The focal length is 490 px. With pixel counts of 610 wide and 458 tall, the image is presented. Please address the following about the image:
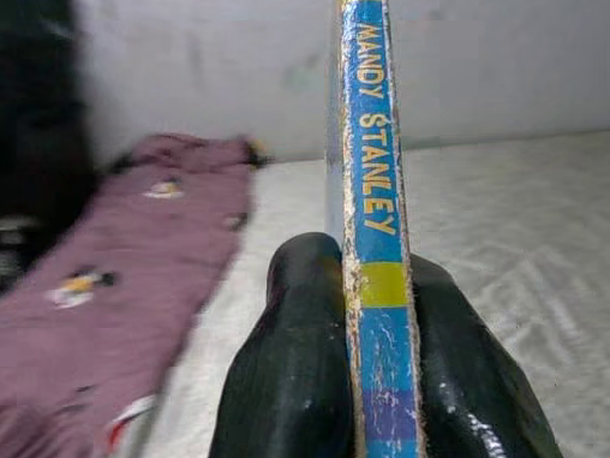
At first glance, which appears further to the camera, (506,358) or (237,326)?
(237,326)

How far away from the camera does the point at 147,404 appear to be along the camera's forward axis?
61.1cm

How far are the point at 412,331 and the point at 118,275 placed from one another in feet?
3.128

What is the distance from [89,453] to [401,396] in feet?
1.936

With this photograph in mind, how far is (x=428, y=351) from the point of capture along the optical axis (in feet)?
0.213

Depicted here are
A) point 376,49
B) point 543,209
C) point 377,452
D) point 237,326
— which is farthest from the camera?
point 543,209

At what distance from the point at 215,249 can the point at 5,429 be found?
0.534 meters

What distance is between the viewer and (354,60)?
0.088 metres

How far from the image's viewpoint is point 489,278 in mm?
804

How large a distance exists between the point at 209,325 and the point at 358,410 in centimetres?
76.0

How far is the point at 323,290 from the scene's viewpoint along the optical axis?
0.071 m

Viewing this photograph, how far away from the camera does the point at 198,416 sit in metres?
0.613

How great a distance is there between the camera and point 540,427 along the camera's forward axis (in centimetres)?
5.8

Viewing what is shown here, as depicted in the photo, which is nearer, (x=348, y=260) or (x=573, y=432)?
(x=348, y=260)

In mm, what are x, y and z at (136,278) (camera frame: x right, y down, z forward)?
(-315, 92, 921)

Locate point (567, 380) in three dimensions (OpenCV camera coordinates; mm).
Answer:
(324, 187, 582)

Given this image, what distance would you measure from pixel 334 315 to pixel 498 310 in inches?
28.66

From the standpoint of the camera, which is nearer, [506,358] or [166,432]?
[506,358]

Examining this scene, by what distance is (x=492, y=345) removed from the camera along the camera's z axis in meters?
0.065

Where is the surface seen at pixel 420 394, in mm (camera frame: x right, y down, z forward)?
(15, 21, 62)

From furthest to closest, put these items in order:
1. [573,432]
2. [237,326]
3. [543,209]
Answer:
[543,209] > [237,326] > [573,432]

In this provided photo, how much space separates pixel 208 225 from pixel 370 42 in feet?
3.394

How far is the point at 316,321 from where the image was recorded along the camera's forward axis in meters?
0.065
